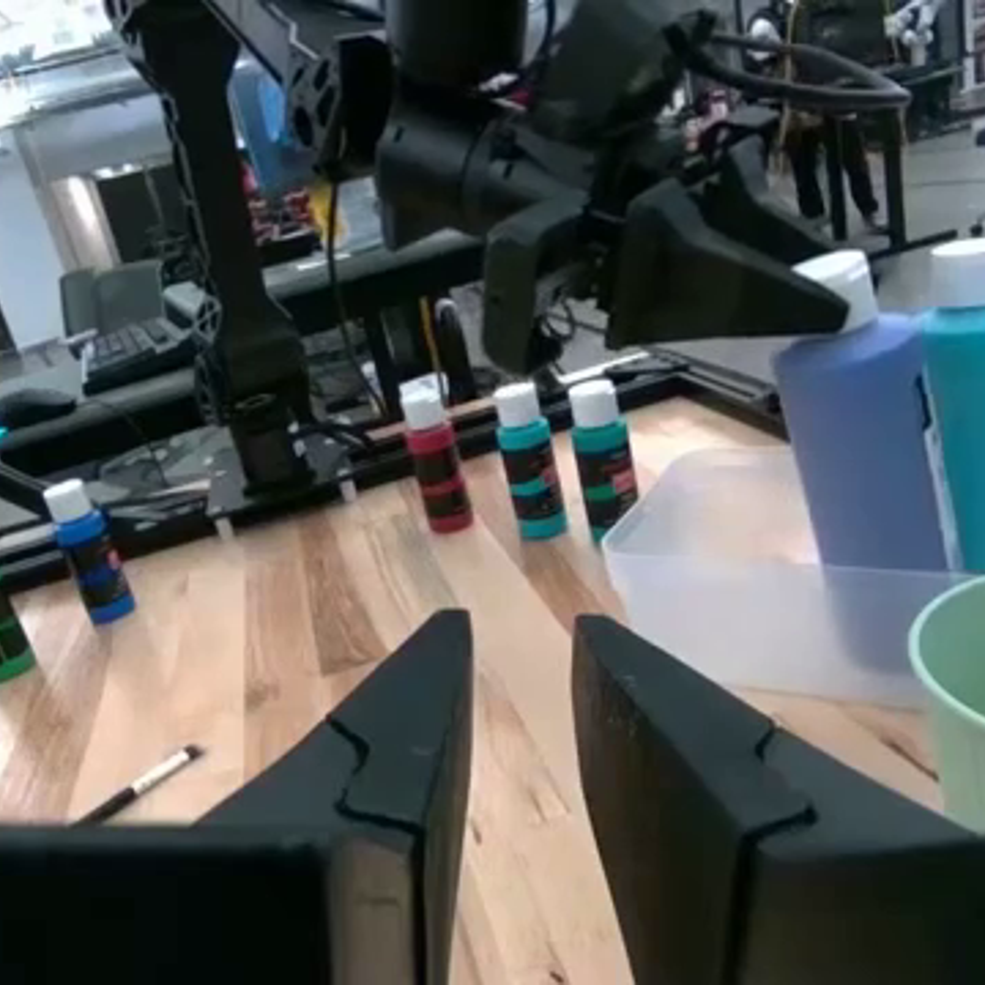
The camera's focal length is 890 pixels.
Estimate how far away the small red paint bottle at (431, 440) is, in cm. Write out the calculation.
Physical size ≈ 10.3 cm
Edges: (417, 389), (455, 529)
Apparent size = √((455 − 417)² + (529 − 389)²) = 145 px
Depth = focal length × physical size ÷ apparent size = 890 × 10.3 ÷ 145 = 63.2 cm
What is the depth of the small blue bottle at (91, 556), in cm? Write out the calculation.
Physical size ≈ 10.1 cm
Edges: (61, 482), (116, 616)
Apparent size = √((116 − 61)² + (616 − 482)²) = 145 px
Depth = focal length × physical size ÷ apparent size = 890 × 10.1 ÷ 145 = 62.0 cm
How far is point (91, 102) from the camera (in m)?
4.562
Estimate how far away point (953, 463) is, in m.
0.327
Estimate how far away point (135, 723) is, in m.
0.490
